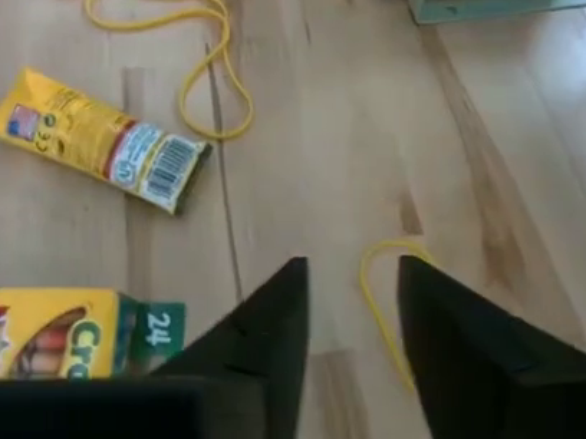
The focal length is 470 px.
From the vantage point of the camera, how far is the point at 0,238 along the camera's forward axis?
0.209 metres

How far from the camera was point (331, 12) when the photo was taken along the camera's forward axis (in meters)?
0.270

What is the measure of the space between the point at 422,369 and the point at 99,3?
0.261 m

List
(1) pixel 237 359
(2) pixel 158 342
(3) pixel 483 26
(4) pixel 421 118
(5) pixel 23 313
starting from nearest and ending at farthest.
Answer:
(1) pixel 237 359 < (5) pixel 23 313 < (2) pixel 158 342 < (4) pixel 421 118 < (3) pixel 483 26

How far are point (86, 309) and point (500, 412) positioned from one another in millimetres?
152

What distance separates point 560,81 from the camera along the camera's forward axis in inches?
10.35

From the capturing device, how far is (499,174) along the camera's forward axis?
237mm

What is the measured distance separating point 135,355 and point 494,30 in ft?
0.863

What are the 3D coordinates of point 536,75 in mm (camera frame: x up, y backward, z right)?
(85, -263, 143)

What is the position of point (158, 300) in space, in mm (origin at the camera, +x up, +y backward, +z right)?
(-34, -203, -57)

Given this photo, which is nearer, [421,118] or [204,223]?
[204,223]

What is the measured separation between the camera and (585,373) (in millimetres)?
57

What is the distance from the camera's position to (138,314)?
19.7cm

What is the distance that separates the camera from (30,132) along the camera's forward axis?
0.209m

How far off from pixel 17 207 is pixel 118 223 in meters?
0.045

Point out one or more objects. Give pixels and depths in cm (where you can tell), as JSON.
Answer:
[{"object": "counter", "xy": [552, 207], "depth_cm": 23.2}, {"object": "tan rubber band", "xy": [382, 293]}]

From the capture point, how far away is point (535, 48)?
0.271m

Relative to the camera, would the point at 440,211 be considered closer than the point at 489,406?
No
